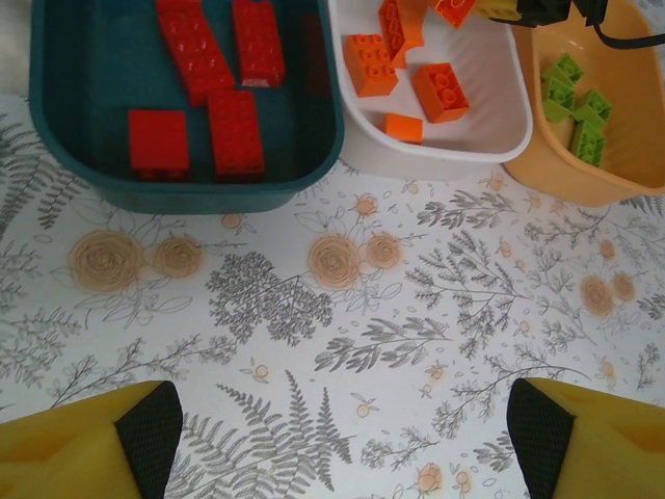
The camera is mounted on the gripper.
1. To get my fingers lined up with the green brick at (557, 94), which way and how far do I move sideways?
Options: 219 mm right | 219 mm left
219 mm right
2. Sideways move to line up with the dark teal plastic bowl at (100, 64), please.
Options: 163 mm left | 163 mm right
163 mm left
3. Along the approach direction, how far must the gripper still advance to reach the dark teal plastic bowl at (100, 64)?
Options: 126 mm | 231 mm
231 mm
